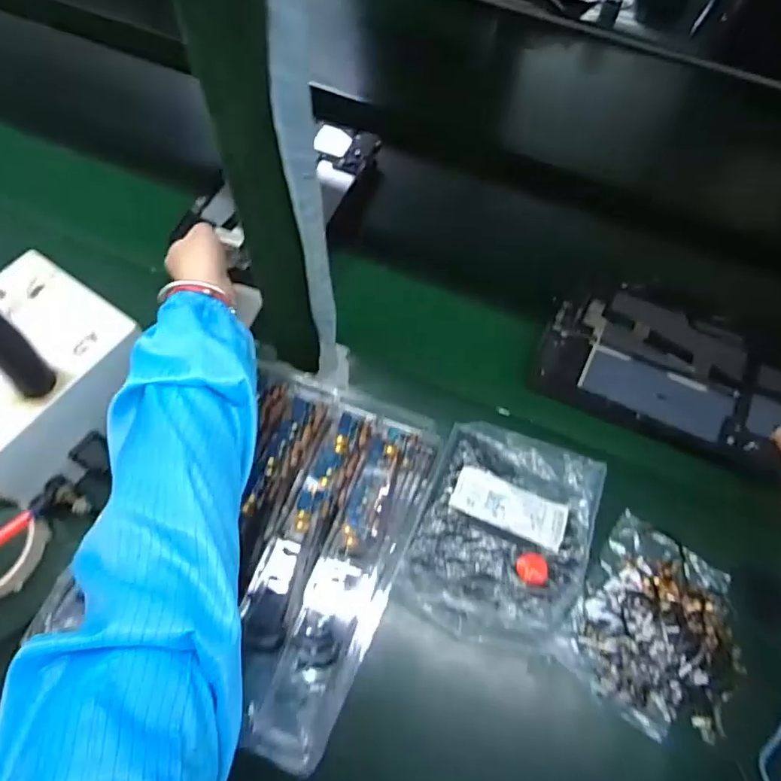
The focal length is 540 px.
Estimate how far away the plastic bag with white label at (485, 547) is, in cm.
45.5
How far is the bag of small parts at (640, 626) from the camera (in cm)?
43.5
